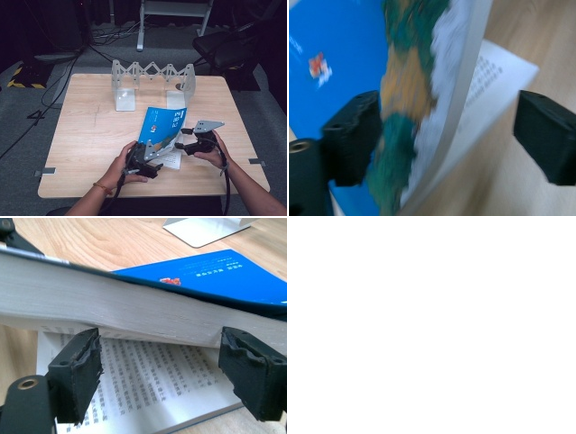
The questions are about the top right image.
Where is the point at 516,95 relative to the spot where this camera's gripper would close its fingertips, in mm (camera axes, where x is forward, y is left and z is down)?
(54, -61, -13)

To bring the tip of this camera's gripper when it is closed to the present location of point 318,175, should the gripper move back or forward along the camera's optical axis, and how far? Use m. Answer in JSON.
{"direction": "back", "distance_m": 0.057}

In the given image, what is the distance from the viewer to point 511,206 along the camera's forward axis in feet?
0.418

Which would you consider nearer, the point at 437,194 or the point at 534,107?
the point at 534,107

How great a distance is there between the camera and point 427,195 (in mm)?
138

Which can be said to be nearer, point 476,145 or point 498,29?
point 476,145

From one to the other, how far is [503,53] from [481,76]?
36 mm

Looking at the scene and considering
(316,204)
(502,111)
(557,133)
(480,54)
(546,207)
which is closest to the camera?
(316,204)

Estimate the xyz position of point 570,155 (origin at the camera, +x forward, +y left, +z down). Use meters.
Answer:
(0.068, -0.049, 0.017)

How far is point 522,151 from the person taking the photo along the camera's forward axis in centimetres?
14.3

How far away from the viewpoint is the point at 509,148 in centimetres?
14.5

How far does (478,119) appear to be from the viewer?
160 mm

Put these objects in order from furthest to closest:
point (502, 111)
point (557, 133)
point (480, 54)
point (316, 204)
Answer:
point (480, 54) → point (502, 111) → point (557, 133) → point (316, 204)

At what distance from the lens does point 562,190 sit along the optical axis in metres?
0.127

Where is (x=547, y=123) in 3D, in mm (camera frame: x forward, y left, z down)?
(76, -46, 6)

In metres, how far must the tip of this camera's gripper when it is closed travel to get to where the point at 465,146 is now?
0.050

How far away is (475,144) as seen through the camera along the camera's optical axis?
5.92 inches

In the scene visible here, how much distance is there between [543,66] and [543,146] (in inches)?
4.88

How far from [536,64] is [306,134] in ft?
0.714

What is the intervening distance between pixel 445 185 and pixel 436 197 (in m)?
0.011

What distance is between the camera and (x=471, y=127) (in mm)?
157

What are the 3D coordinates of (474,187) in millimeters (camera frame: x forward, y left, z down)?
(136, -29, 56)

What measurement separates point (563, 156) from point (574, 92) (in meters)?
0.119

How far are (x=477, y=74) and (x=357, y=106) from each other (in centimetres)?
12.7

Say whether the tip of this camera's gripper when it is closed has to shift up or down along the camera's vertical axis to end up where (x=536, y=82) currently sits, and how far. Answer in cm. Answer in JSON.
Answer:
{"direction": "up", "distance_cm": 2.4}

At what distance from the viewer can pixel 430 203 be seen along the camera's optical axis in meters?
0.135

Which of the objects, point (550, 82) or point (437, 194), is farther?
point (550, 82)
